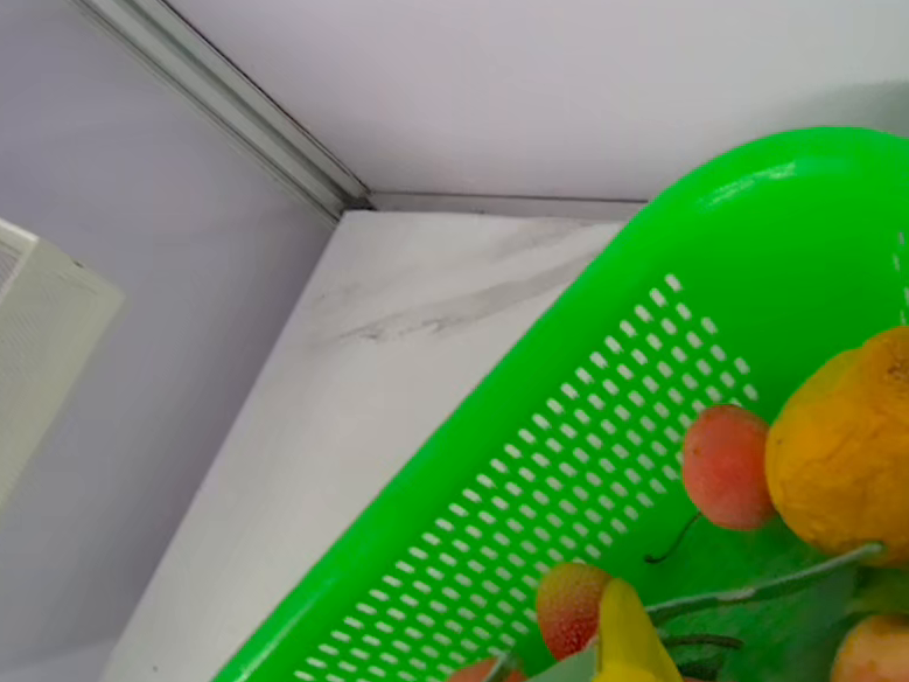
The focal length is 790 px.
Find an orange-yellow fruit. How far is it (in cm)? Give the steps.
Position in the image: (880, 457)
Opposite edges: (867, 343), (889, 565)
Apparent size = √((889 − 867)² + (565 − 343)²) = 223 px
Real size ≈ 6.4 cm
Depth = focal length × real size ÷ apparent size = 790 × 6.4 ÷ 223 = 22.7 cm
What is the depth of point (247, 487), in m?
0.536
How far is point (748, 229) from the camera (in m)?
0.256
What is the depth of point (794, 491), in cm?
24.7
